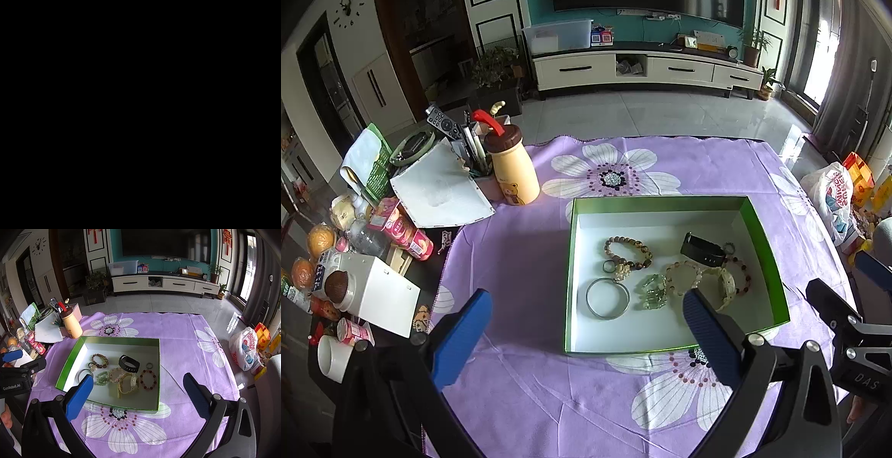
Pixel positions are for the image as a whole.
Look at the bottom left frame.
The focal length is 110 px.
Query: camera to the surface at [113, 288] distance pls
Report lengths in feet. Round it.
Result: approximately 5 ft
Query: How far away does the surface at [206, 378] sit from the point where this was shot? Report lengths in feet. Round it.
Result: approximately 1 ft
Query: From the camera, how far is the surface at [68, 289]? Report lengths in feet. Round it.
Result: approximately 7 ft
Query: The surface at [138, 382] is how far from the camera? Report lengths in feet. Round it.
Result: approximately 1 ft
